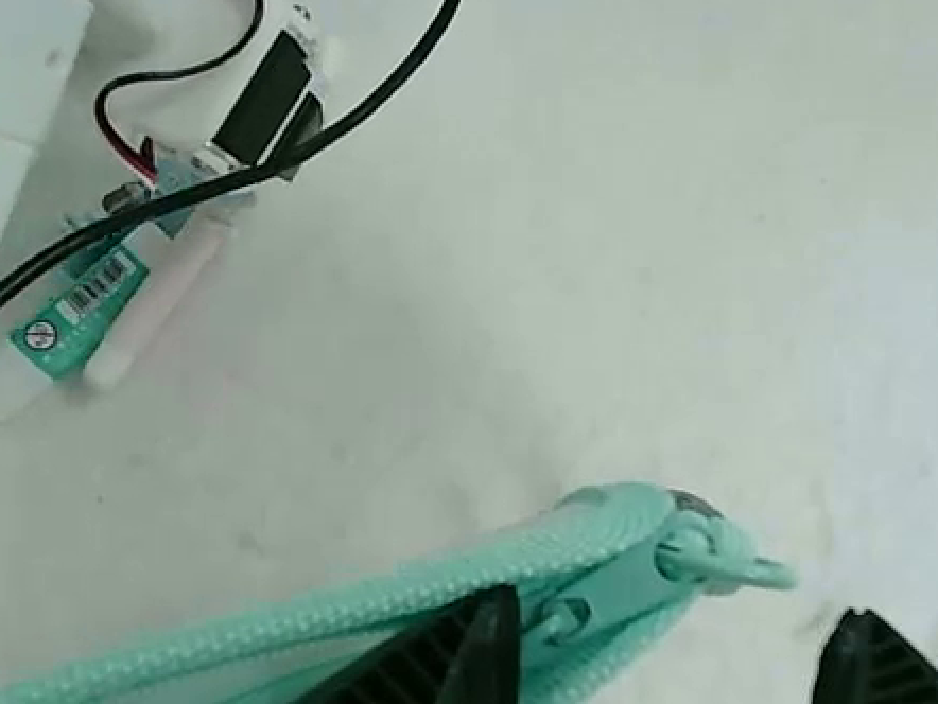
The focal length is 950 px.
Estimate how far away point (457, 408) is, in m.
0.314
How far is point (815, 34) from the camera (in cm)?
32.9
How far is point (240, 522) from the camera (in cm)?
30.7
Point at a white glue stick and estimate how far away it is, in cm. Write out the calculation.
Position in the image: (204, 236)
Edge pixels: (91, 385), (215, 221)
Span in the image = √((215 − 91)² + (385 − 221)²) = 206 px
Physical span ≈ 6.6 cm
Depth = focal length × physical span ÷ span in the image = 950 × 6.6 ÷ 206 = 30.4 cm
